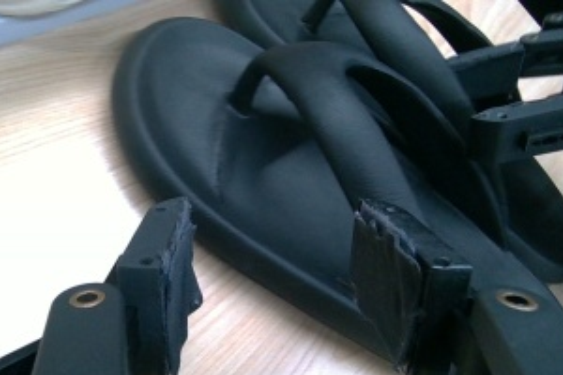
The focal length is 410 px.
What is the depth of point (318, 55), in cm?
16.8
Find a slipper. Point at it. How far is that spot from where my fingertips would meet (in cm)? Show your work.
Where the fingertips would meet: at (269, 248), depth ≈ 11.2 cm
Slipper: at (244, 141), depth ≈ 19.1 cm
Forward = object depth - fingertip depth = 19.1 - 11.2 = 7.9 cm
Right of the fingertips ≈ -0.4 cm
Down from the fingertips ≈ -4.5 cm
Distance = sqrt(forward^2 + right^2 + down^2) = sqrt(7.9^2 + (-0.4)^2 + (-4.5)^2) = 9.1 cm
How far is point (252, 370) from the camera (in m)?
0.166
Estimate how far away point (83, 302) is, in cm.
7.1
